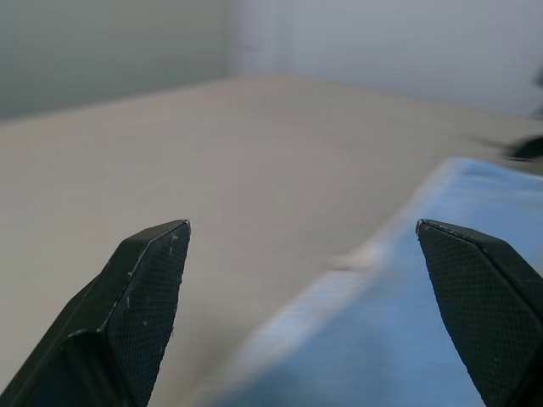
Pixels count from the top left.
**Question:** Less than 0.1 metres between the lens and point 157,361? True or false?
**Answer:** True.

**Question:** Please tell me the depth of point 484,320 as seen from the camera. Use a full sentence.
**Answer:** Looking through the camera, point 484,320 is about 0.070 metres away.

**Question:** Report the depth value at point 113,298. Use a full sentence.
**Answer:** From the lens, point 113,298 is about 0.060 metres away.

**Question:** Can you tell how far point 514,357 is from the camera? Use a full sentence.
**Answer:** The depth at point 514,357 is 0.062 metres.

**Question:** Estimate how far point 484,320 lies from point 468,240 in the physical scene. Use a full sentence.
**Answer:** Point 468,240 and point 484,320 sit about 0.018 metres from each other.

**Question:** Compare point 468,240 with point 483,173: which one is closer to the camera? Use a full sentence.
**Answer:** In this photo, of point 468,240 and point 483,173, the one closer to the camera is point 468,240.

